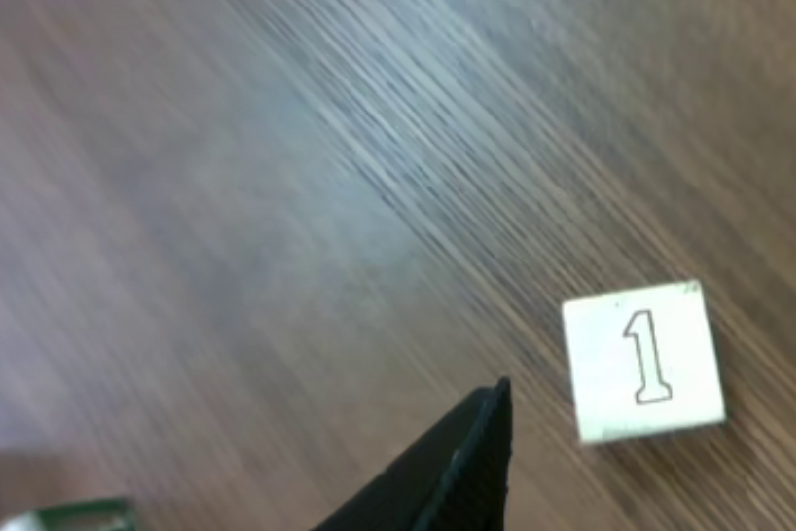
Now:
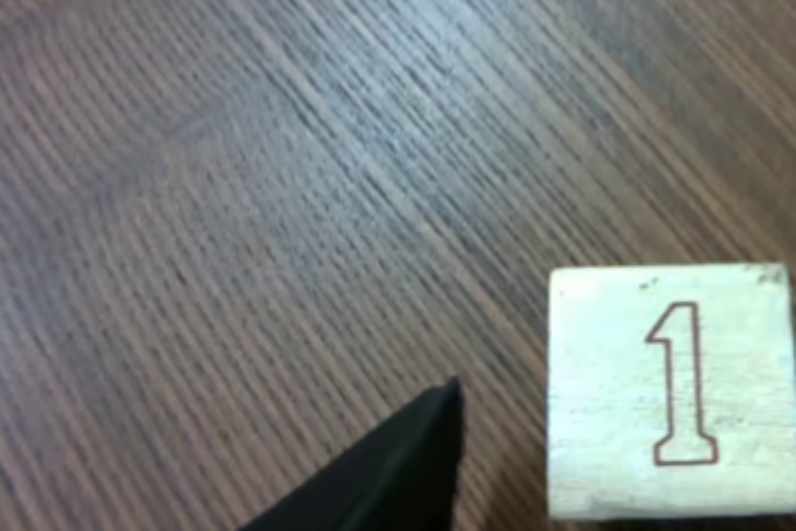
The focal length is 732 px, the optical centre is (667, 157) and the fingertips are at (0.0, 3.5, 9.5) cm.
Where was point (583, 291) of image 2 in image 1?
[582, 310]
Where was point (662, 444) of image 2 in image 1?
[639, 392]
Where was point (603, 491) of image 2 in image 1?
[609, 423]
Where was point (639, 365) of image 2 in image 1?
[621, 350]
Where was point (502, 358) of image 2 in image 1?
[528, 353]
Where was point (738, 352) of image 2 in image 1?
[677, 336]
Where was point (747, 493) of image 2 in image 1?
[692, 414]
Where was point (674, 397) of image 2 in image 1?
[644, 365]
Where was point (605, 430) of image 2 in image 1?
[607, 388]
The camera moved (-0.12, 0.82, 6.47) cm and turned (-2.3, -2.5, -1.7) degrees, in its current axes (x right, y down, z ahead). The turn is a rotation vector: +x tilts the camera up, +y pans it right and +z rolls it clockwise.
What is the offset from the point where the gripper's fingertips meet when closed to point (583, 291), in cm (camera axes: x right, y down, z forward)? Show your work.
Match in image 1: (582, 310)
Lens distortion: small
Without the rotation = (582, 310) rotated by (2.3, 2.5, 1.7) degrees = (611, 277)
Parallax in x = 611 - 583 = 28 px
Pixels from centre = 611 - 667 = -56 px
Depth = (focal length * move right - pixels from centre * move ahead) / parallax = (732 * (-0.12) - (-56) * 6.47) / 28 = (-87.84 - (-362.32)) / 28 = 274.48 / 28 = 9.8 cm
Right of the camera = (x - centre x) * depth / focal length = (583 - 667) * 9.8 / 732 = -1.1 cm
Down from the camera = (y - centre y) * depth / focal length = (291 - 157) * 9.8 / 732 = 1.8 cm
Offset = (right, down, depth) - fingertips = (-1.1, 1.8, 9.8) - (0.0, 3.5, 9.5) = (-1.1, -1.7, 0.3) cm
Between the fingers? maybe
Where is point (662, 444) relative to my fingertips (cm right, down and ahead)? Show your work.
Match in image 1: (639, 392)
Lens distortion: small
Without the rotation = (639, 392) rotated by (2.3, 2.5, 1.7) degrees = (665, 359)
Parallax in y = 359 - 444 = -85 px
Pixels from centre = 359 - 157 = 202 px
Depth = (focal length * move down - pixels from centre * move ahead) / parallax = (732 * 0.82 - 202 * 6.47) / (-85) = (600.24 - 1306.94) / (-85) = -706.7 / (-85) = 8.3 cm
Right of the camera = (x - centre x) * depth / focal length = (662 - 667) * 8.3 / 732 = -0.1 cm
Down from the camera = (y - centre y) * depth / focal length = (444 - 157) * 8.3 / 732 = 3.3 cm
Offset = (right, down, depth) - fingertips = (-0.1, 3.3, 8.3) - (0.0, 3.5, 9.5) = (-0.1, -0.2, -1.2) cm
Between the fingers? yes
